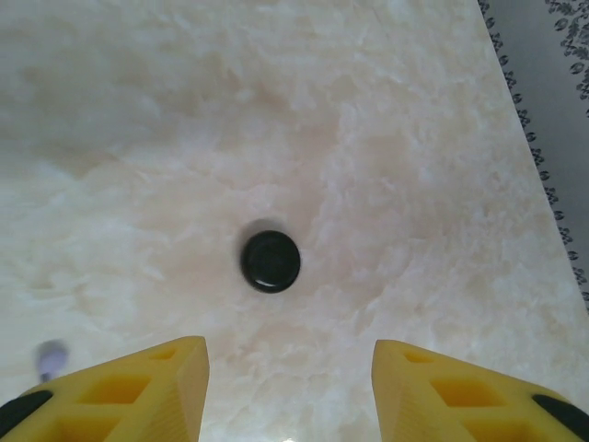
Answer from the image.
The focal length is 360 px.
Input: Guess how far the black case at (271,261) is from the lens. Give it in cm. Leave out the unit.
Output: 27.9
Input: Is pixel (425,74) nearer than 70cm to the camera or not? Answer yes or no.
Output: Yes.
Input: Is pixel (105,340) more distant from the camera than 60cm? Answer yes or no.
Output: No.
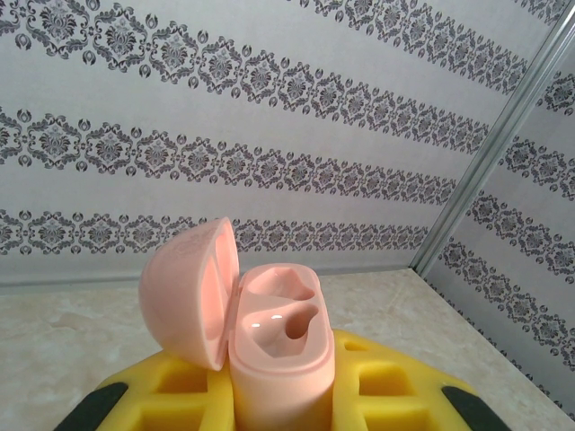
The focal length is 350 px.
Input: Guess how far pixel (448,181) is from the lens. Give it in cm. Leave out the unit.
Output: 81.3
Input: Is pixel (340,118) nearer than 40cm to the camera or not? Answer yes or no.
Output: No.
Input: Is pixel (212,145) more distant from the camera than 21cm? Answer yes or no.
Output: Yes.
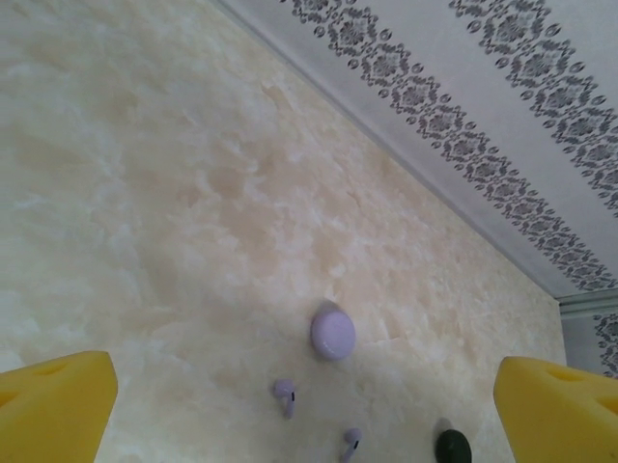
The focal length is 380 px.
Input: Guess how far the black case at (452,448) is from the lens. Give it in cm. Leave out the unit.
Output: 42.6
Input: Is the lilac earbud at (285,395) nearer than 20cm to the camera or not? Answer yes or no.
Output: No.
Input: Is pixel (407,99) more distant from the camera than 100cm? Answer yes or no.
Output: No.
